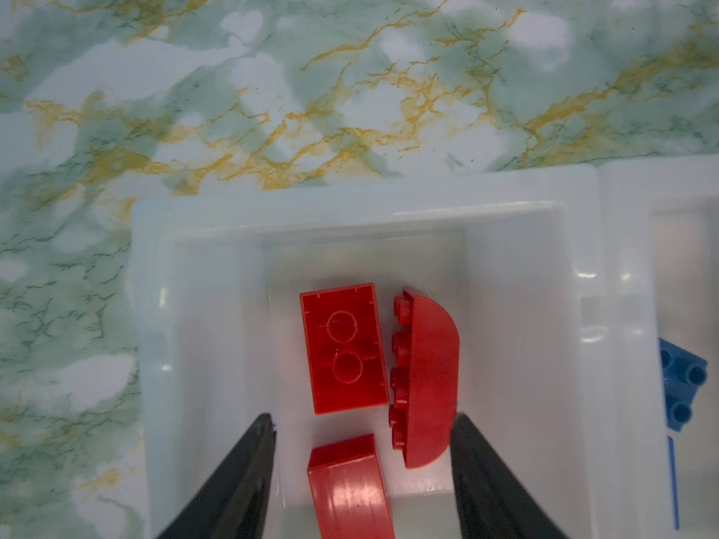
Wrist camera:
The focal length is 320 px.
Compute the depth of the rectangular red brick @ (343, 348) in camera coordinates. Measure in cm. It's roughly 13.8 cm from the lens.
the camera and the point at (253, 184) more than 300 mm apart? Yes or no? no
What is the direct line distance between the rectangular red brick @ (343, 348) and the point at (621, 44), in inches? Roughly 7.7 in in a straight line.
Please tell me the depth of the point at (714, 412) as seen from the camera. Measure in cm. I'd estimate 15.8 cm.
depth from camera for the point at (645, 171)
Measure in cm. The point at (645, 171) sits about 7.9 cm away.
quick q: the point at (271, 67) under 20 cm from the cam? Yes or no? yes
